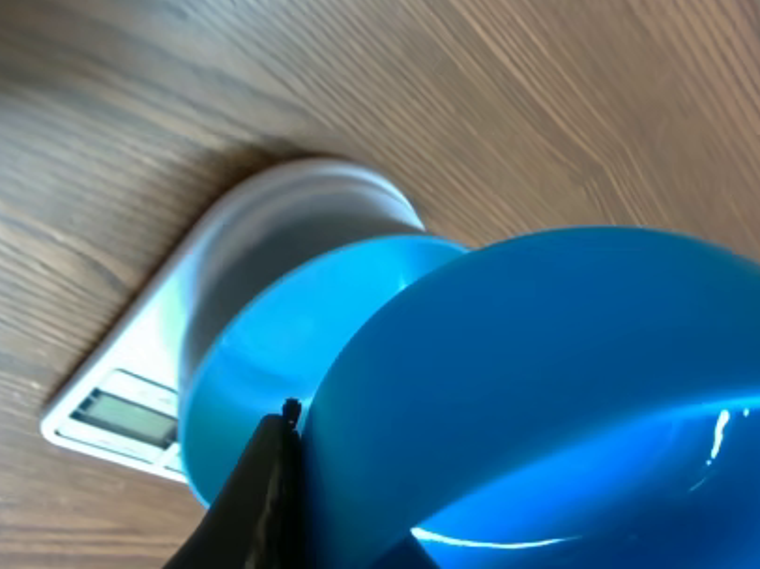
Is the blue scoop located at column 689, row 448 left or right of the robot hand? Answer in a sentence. With the gripper as reference, the blue scoop located at column 689, row 448 sits to the right.
